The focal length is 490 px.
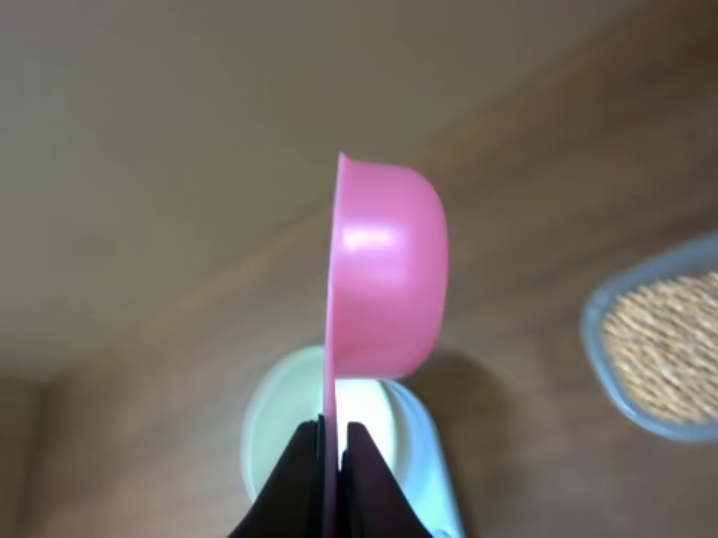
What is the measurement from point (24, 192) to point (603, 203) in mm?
636

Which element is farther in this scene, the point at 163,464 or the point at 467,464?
the point at 163,464

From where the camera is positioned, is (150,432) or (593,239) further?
(150,432)

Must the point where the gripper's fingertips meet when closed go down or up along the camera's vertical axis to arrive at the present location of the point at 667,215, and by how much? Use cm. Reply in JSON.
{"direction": "up", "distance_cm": 8.1}

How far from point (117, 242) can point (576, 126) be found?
598 millimetres

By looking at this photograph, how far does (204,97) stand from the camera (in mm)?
503

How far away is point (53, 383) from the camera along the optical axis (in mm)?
977

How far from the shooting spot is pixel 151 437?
0.724 m

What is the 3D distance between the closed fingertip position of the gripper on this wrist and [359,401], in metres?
0.399

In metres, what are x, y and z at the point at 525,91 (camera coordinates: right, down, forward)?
(0.189, -0.202, 0.560)

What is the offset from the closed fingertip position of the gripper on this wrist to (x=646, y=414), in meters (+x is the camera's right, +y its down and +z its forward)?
(0.193, 0.061, 0.231)

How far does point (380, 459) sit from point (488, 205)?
0.488 meters

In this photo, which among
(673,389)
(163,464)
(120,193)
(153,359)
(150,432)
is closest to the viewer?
(673,389)

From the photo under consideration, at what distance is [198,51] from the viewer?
1.504ft

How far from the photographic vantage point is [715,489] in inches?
13.73

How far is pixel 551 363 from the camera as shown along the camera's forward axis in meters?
0.439

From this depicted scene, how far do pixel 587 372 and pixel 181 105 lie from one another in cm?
47.0

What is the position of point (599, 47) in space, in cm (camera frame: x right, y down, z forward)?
(25.5, -23.7, 52.7)

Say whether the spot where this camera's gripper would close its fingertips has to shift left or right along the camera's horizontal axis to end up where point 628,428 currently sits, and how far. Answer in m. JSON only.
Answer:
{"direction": "right", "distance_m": 0.216}

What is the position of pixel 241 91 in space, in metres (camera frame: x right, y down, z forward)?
(-0.125, -0.187, 0.505)

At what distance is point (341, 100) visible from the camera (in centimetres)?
54.3

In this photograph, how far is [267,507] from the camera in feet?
0.200

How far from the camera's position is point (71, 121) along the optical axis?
1.611ft

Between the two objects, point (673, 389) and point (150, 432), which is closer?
point (673, 389)

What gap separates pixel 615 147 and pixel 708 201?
0.317ft

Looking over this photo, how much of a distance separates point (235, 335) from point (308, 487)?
658 mm

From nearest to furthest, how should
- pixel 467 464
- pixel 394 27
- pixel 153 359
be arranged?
pixel 467 464, pixel 394 27, pixel 153 359
